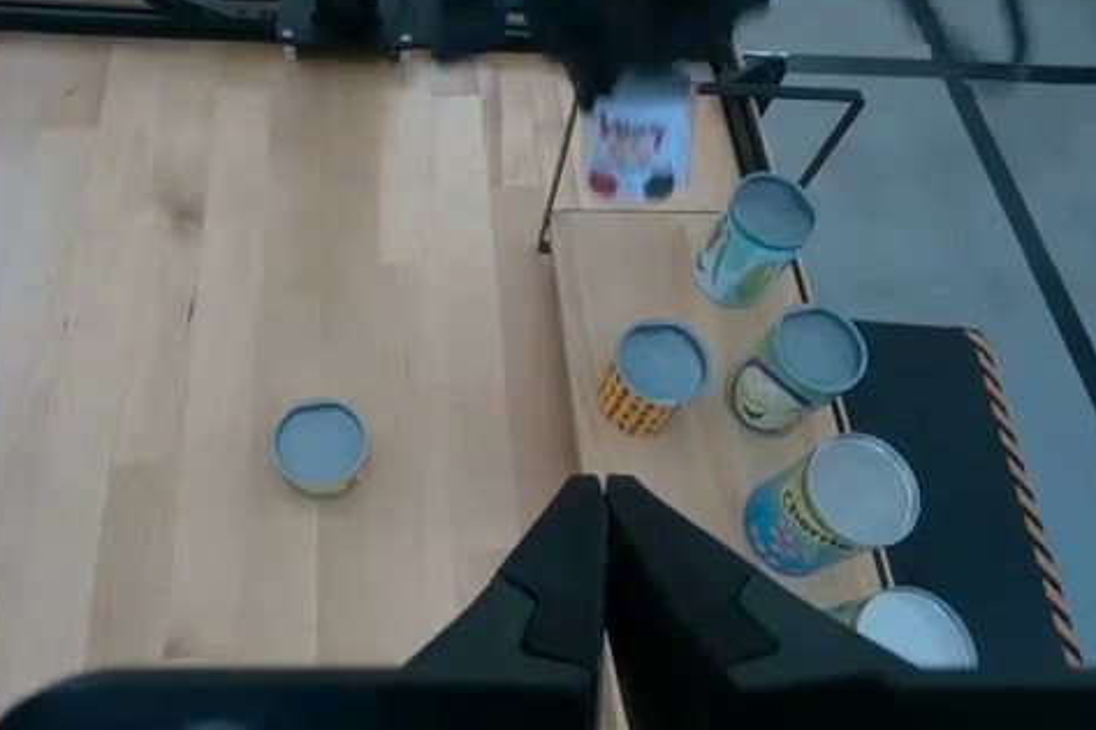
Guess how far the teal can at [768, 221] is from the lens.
Around 531 millimetres.
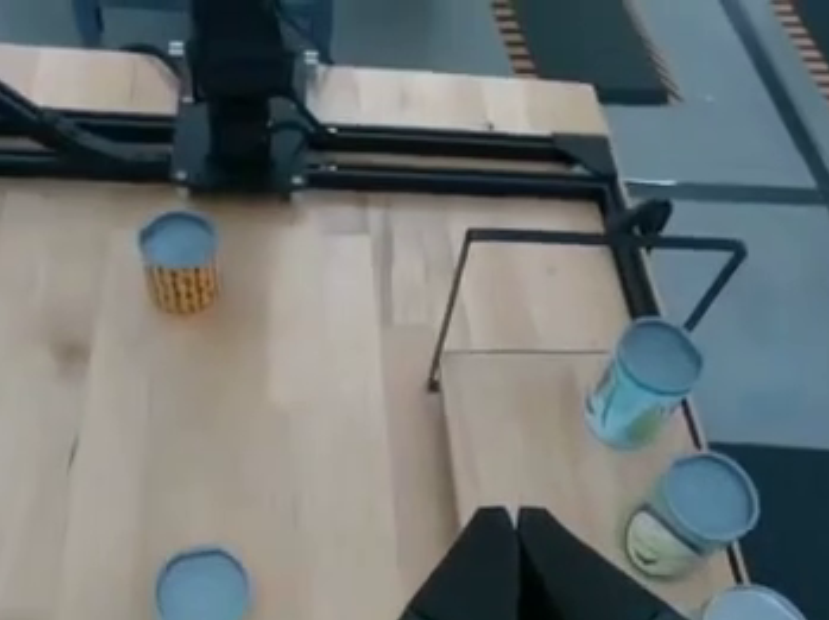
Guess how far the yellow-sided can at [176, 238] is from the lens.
Around 630 millimetres.
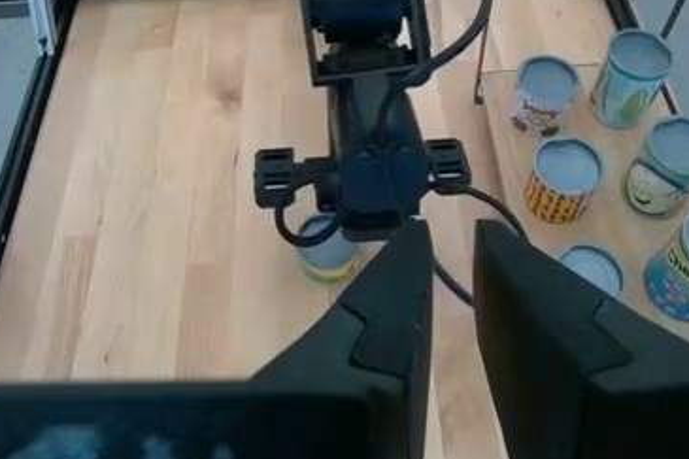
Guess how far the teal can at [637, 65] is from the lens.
Around 598 millimetres.
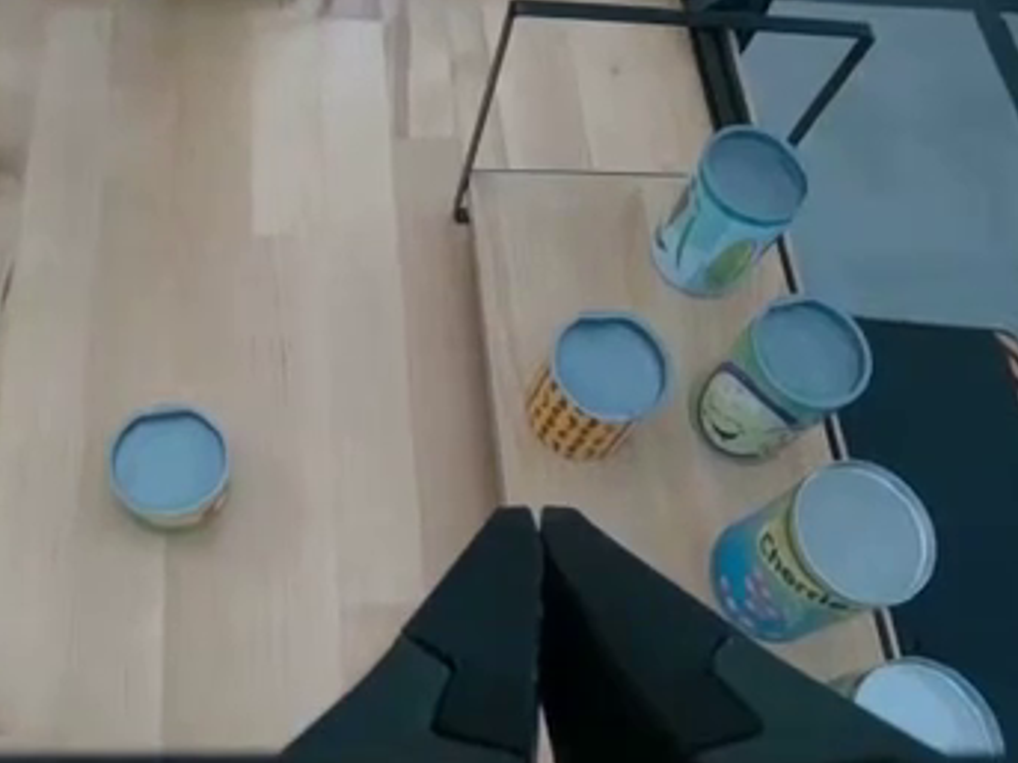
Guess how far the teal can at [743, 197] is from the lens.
Around 528 millimetres.
